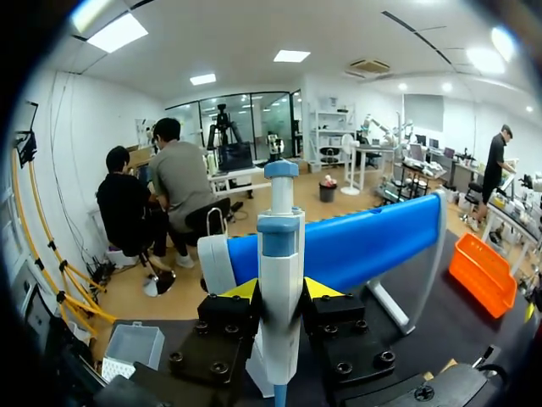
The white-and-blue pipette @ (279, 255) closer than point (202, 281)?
yes

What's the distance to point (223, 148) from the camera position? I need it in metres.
Its depth is about 1.711 m.

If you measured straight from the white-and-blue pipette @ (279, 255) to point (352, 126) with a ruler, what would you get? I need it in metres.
5.132 m

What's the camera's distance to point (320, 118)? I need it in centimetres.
Roughly 405.5 cm from the viewpoint.

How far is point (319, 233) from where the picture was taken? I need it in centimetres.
The camera is 13.7 cm from point (319, 233).

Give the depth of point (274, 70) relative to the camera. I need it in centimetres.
I'd say 342.0 cm.

